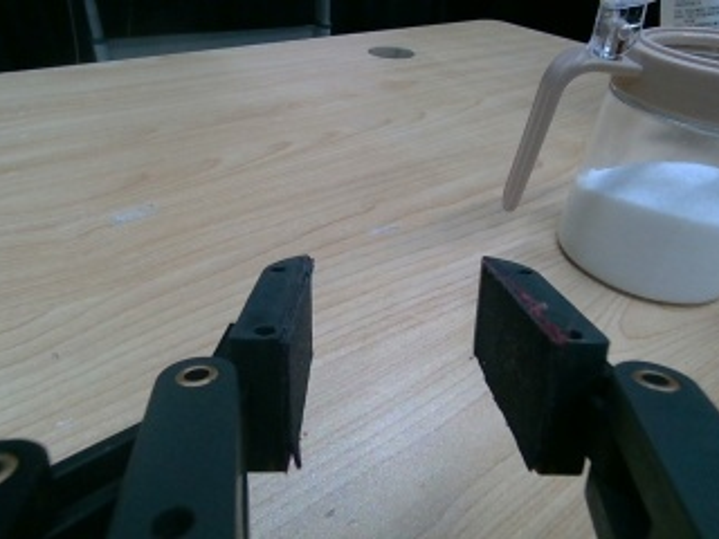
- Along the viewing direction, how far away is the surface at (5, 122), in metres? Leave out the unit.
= 0.319
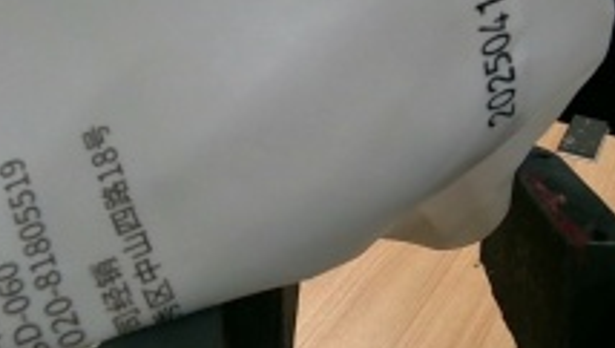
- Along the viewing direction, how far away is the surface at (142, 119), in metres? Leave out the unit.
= 0.059
